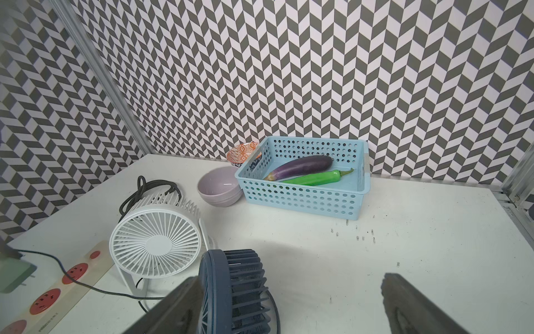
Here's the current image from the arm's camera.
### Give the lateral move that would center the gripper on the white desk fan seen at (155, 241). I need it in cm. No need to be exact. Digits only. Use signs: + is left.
+21

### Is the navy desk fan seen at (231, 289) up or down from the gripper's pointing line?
down

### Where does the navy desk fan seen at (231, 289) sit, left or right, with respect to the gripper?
left

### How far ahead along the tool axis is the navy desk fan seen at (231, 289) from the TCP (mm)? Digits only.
60

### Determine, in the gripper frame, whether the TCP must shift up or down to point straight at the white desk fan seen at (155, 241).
down

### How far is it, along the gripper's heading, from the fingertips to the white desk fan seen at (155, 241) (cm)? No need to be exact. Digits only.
16

